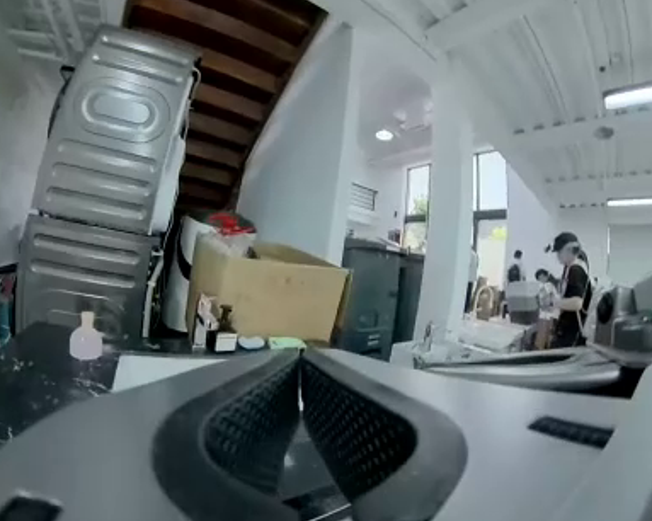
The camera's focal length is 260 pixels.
* **pixel (145, 121) depth:** 0.752 m
* **the bottle at pixel (89, 337) range from camera:** 0.449 m
